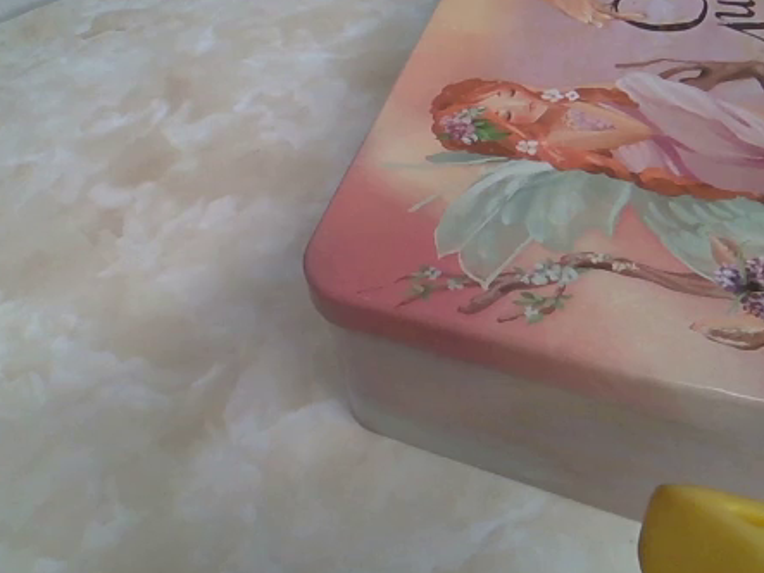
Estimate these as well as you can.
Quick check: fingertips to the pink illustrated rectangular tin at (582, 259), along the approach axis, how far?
2.9 in.
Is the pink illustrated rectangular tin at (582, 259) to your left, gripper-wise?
Nope.
